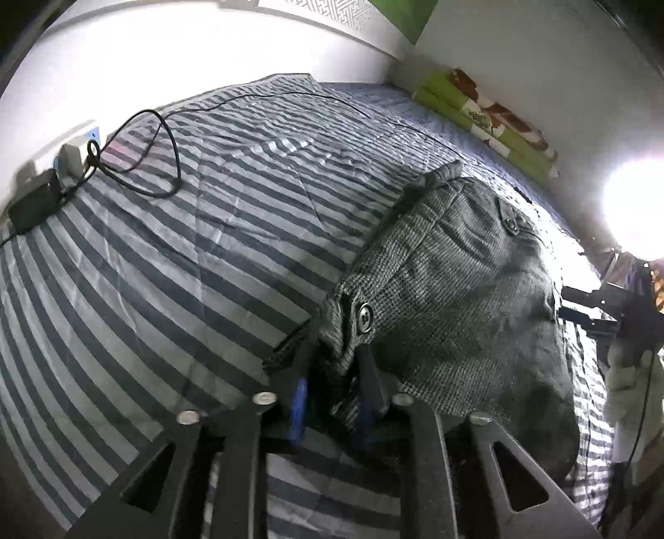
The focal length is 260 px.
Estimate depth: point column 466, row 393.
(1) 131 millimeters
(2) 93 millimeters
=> (1) 131 millimeters
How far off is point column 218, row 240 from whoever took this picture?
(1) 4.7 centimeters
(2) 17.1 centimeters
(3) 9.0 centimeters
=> (2) 17.1 centimeters
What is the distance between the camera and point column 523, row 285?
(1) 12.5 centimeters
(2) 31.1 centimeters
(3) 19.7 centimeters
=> (3) 19.7 centimeters
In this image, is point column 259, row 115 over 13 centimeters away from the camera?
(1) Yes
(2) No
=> (1) Yes
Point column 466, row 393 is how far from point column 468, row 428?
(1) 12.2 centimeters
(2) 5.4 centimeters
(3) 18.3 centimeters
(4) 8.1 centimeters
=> (4) 8.1 centimeters
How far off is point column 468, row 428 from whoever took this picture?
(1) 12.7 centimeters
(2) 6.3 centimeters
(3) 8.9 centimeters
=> (2) 6.3 centimeters
